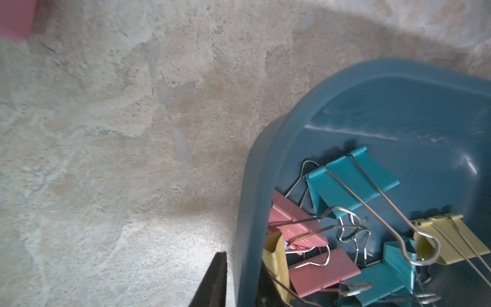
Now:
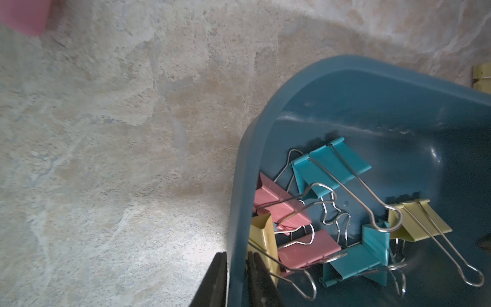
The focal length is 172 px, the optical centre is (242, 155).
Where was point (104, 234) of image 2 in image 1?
[101, 253]
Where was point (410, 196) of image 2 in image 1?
[440, 210]
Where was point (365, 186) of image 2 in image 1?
[388, 201]
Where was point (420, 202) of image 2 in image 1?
[452, 217]
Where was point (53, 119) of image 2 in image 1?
[45, 131]
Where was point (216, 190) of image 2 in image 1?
[222, 205]
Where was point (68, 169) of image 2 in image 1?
[62, 184]
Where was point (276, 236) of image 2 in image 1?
[287, 256]
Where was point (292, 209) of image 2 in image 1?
[307, 230]
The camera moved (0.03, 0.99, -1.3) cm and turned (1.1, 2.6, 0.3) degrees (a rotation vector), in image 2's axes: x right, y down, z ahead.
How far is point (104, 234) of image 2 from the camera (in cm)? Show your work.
In image 1: (101, 253)
Lens distortion: small, but non-square pixels can throw off triangulation
Estimated depth: about 11.5 cm
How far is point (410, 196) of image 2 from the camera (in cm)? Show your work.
In image 1: (440, 210)
Lens distortion: small
Corrected for the turn = (440, 210) rotated by (-1.1, -2.6, -0.3) degrees = (424, 210)
Shift in x = 424 - 410 = 14 px
Pixels from centre = 424 - 242 = 182 px
Depth = (focal length * move right - pixels from centre * move ahead) / shift = (172 * 0.03 - 182 * (-1.3)) / 14 = (5.16 - (-236.6)) / 14 = 241.76 / 14 = 17.3 cm
